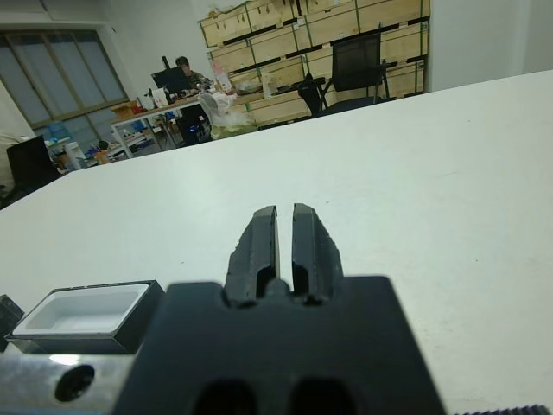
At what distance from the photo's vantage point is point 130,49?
3925 millimetres

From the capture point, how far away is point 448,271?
0.525 feet

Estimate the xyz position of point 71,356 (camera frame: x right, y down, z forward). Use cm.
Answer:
(-14.9, 9.4, 17.5)

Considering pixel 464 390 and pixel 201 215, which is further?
pixel 201 215

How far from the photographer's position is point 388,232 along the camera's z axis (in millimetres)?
205

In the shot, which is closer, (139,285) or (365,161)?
(139,285)

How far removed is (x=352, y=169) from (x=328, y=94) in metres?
2.150

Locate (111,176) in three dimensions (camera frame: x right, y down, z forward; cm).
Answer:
(-42.2, -10.9, 61.8)

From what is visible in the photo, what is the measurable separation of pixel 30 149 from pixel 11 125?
218.3cm

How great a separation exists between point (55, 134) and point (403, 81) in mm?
4359

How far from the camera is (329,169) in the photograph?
13.30 inches

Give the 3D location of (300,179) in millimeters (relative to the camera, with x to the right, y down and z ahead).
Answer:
(19, -56, 336)

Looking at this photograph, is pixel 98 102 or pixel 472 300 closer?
pixel 472 300

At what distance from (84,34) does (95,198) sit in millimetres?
5523

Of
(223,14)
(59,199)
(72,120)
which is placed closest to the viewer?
(59,199)

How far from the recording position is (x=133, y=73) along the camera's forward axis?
413.5 centimetres

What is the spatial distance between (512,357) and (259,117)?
8.401 feet

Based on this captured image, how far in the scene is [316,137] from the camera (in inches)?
18.80

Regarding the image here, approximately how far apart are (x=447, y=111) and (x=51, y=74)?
531.4cm

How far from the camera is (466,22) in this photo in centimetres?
182.4

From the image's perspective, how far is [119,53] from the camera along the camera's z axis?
4024 mm

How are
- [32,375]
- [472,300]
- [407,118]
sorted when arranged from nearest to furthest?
[472,300] < [32,375] < [407,118]

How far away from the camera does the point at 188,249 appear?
0.845 feet
